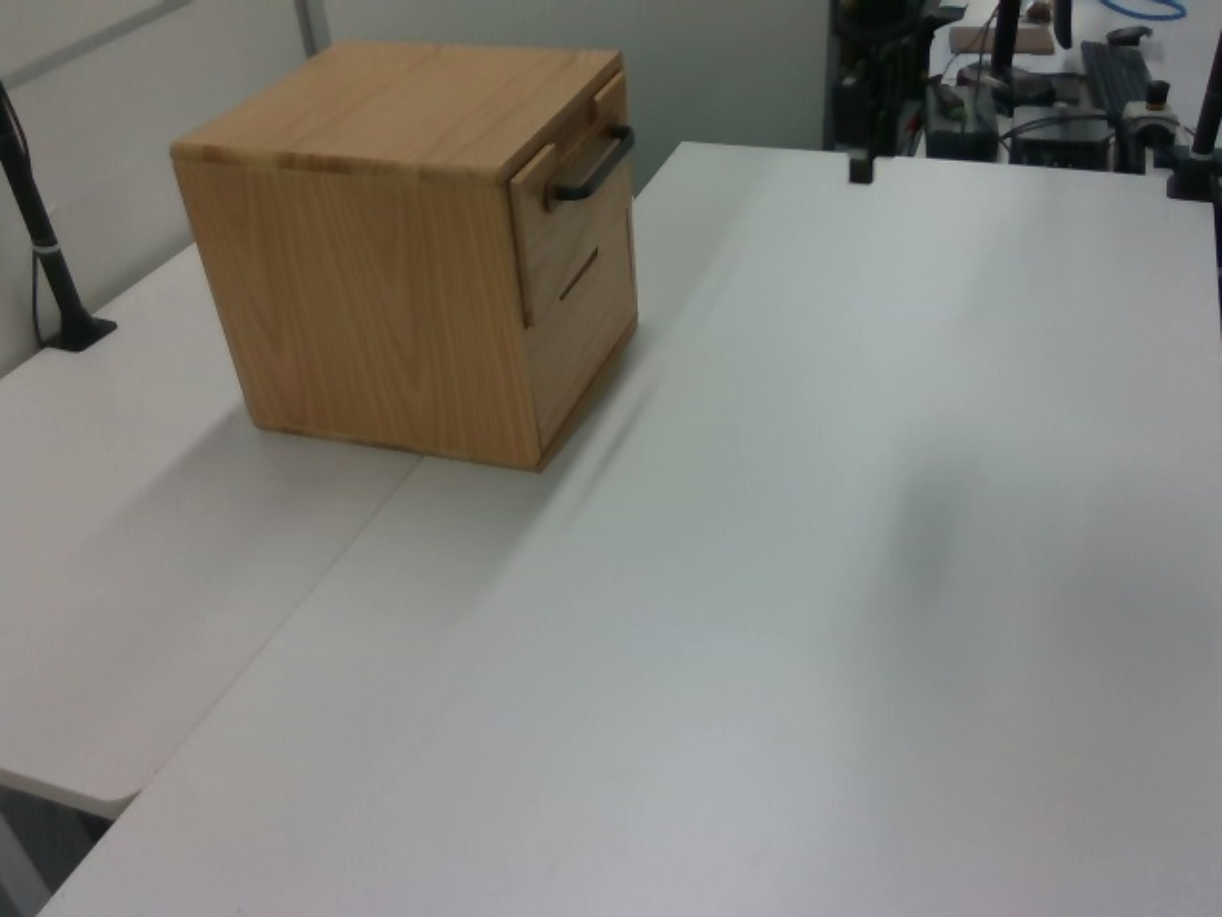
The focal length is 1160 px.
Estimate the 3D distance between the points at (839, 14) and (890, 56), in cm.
6.8
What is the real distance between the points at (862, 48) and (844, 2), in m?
0.04
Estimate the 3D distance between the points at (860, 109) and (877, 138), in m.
0.11
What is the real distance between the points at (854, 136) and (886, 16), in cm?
9.9
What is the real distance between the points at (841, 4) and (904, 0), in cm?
5.1
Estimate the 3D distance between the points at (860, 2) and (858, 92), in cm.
7.0
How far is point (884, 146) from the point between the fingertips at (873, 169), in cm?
3.0
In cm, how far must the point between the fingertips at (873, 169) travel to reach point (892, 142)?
3.3
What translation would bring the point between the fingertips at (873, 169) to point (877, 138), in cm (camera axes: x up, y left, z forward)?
3.1, -0.6, 1.1
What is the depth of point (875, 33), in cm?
95.7
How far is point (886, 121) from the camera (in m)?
1.06
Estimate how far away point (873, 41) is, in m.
0.96
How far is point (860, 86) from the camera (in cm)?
95.7
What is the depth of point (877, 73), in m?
0.99
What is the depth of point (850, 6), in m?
0.95
